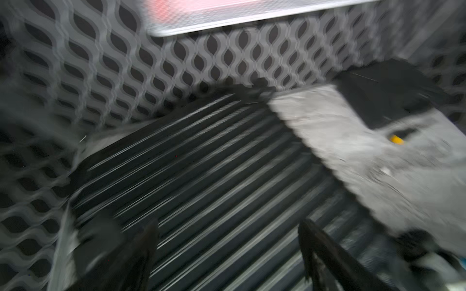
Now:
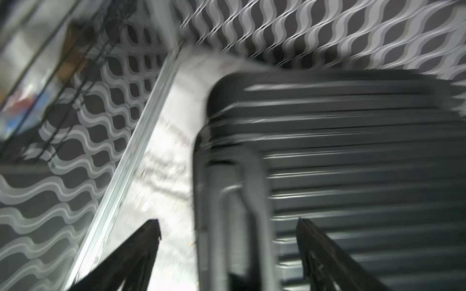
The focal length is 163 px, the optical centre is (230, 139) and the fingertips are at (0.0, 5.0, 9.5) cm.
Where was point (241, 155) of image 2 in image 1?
[94, 227]
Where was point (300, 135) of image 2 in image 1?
[140, 183]
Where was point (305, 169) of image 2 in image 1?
[151, 206]
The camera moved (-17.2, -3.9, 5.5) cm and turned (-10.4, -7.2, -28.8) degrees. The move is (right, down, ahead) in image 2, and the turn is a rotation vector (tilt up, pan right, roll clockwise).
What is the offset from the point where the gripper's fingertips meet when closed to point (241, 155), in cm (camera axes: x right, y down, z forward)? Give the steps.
Same point in image 1: (94, 227)
Lens distortion: small
Corrected for the turn = (94, 227) rotated by (10.4, 7.2, 28.8) degrees = (115, 127)
Shift in x = 115 - 241 = -126 px
Pixels from centre = 115 - 230 = -115 px
Depth = (focal length * move right - pixels from centre * move ahead) / shift = (163 * (-17.2) - (-115) * 5.5) / (-126) = (-2803.6 - (-632.5)) / (-126) = -2171.1 / (-126) = 17.2 cm
Right of the camera = (x - centre x) * depth / focal length = (241 - 230) * 17.2 / 163 = 1.2 cm
Down from the camera = (y - centre y) * depth / focal length = (155 - 139) * 17.2 / 163 = 1.7 cm
Offset = (right, down, depth) - fingertips = (1.2, 1.7, 17.2) - (0.0, 5.0, 9.5) = (1.2, -3.3, 7.7) cm
Between the fingers? no
